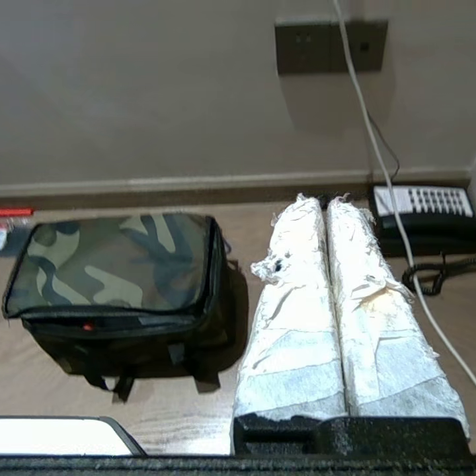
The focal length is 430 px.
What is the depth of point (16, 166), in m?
0.894
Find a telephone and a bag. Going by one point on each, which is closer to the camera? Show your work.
Telephone: at (447, 232), depth ≈ 82.8 cm
Bag: at (118, 296), depth ≈ 65.0 cm
Comparison: 65.0 < 82.8
Closer: bag
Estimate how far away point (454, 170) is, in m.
0.910
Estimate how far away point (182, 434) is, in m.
0.688
